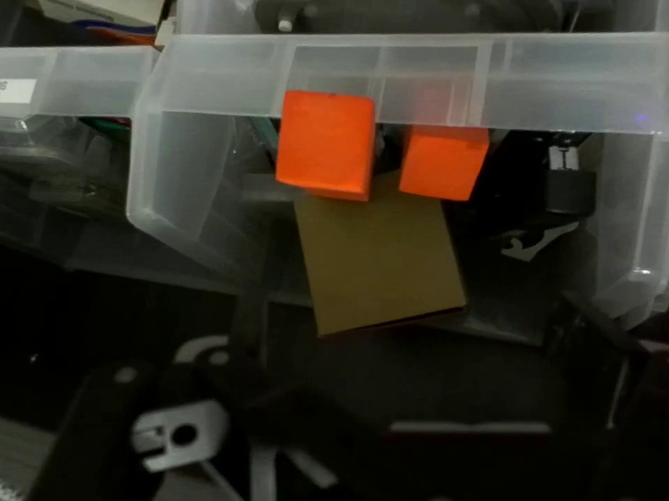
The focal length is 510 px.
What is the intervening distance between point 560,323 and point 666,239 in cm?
10.1

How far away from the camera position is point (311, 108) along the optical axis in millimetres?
202

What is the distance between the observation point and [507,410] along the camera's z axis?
1.628 feet

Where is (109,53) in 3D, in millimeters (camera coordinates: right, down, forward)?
(-146, -128, 325)

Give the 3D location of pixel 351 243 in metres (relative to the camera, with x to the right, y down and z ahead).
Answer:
(0.011, -0.005, 0.346)

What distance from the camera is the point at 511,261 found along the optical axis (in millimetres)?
442

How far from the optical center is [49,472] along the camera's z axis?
0.260ft

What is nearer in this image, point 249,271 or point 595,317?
point 595,317

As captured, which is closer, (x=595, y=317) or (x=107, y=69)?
(x=595, y=317)

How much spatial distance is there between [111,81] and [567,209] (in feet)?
0.91

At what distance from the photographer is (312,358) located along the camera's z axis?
56.2cm

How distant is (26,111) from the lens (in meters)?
0.33

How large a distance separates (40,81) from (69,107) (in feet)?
0.12

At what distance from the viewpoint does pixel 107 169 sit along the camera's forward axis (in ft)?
1.46

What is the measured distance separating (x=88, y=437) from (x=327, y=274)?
263 mm

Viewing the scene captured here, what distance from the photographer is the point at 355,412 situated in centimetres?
53.6

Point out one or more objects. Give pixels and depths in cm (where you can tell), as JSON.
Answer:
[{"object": "smaller orange-red block", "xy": [445, 164], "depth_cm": 25.4}, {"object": "clear plastic bin", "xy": [214, 76]}]

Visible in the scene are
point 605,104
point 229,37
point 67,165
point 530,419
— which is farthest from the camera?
point 530,419
